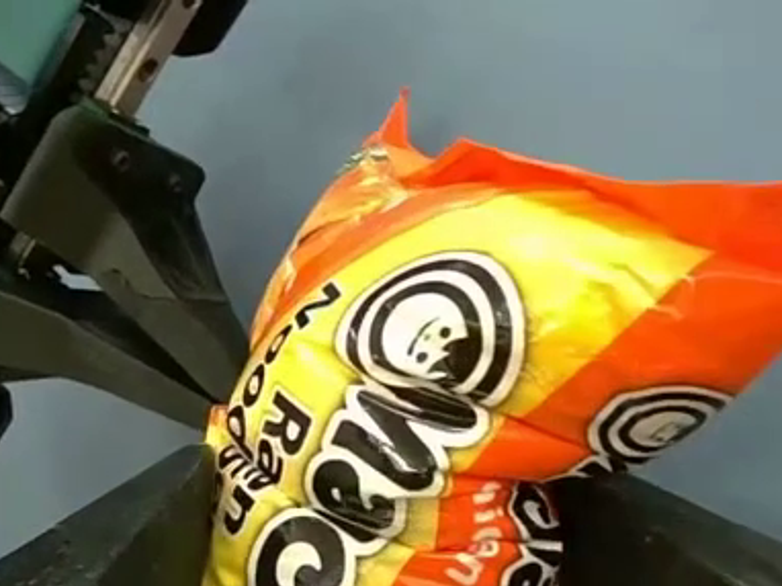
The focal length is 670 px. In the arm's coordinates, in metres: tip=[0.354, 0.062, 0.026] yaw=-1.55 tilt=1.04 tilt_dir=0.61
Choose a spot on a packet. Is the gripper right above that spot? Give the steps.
Packet: at (523, 314)
Where the gripper would land: (387, 480)
Gap right in the image ≈ 0.036 m
Gap up in the image ≈ 0.008 m
Image right, in the arm's axes = (cos(yaw), sin(yaw)) = (cos(-1.55), sin(-1.55)) = (0.021, -1.000)
Image up, in the arm's axes = (-sin(yaw), cos(yaw)) = (1.000, 0.021)
Move = gap right × image right + gap up × image up = 0.036 × (0.021, -1.000) + 0.008 × (1.000, 0.021) = (0.009, -0.036) m
New position = tip + move = (0.354, 0.062) + (0.009, -0.036) = (0.363, 0.026) m
Length of the move = √(0.009² + (-0.036)²) = 0.037 m
Lined up (within 0.02 m)? 0.037 ≥ 0.02, so no
